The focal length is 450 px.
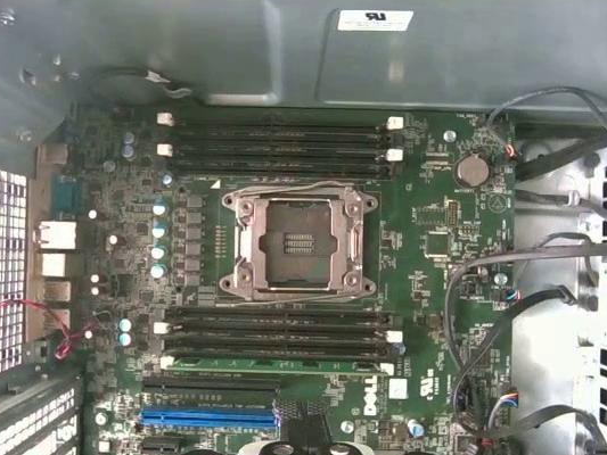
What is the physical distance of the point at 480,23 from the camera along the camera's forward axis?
0.662 ft

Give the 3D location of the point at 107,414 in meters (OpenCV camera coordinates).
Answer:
(-0.133, 0.128, 0.292)

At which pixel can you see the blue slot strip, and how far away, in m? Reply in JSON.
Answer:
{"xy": [207, 418], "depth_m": 0.287}

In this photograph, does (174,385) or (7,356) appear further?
(174,385)

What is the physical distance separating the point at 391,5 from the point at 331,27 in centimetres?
3.0

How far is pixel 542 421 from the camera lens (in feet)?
0.975

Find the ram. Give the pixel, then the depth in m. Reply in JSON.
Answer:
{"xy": [271, 364], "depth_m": 0.282}

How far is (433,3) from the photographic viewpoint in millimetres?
187

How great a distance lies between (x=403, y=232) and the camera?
305mm

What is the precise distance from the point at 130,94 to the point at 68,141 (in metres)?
0.053

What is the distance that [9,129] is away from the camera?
223 mm

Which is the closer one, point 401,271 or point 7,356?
point 7,356

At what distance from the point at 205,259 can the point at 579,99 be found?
25.8 centimetres

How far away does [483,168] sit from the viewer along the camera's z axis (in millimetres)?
304

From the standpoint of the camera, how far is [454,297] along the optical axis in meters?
0.301

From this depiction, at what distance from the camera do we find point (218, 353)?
0.295 meters

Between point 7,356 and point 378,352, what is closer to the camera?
point 7,356

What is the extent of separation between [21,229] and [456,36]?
0.845 ft

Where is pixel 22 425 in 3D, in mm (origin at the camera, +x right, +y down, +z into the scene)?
(-148, 104, 221)
